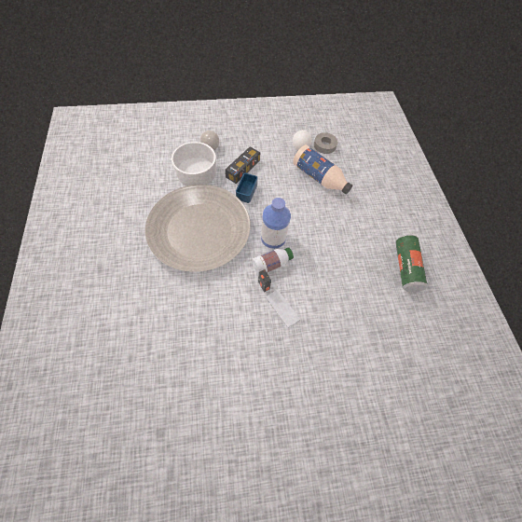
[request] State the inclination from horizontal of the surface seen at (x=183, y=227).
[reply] 0 deg
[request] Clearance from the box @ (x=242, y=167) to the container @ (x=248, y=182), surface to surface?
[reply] 1.0cm
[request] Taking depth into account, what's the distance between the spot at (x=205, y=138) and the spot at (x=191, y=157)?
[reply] 6.9cm
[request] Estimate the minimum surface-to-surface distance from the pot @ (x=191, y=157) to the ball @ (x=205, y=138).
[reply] 1.4cm
